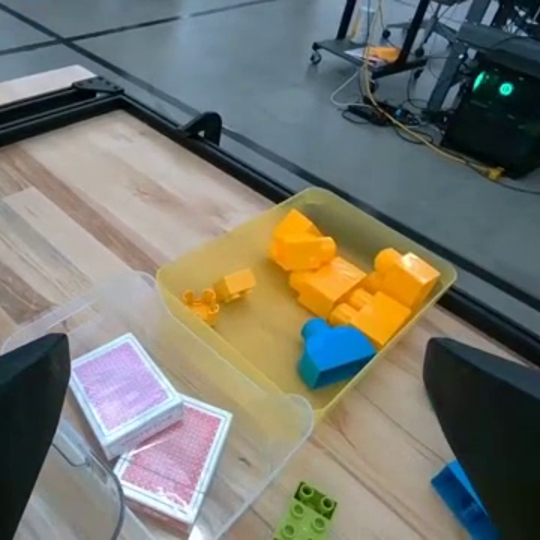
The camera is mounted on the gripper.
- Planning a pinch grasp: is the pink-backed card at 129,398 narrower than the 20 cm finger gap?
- Yes.
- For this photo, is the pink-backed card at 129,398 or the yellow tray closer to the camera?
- The pink-backed card.
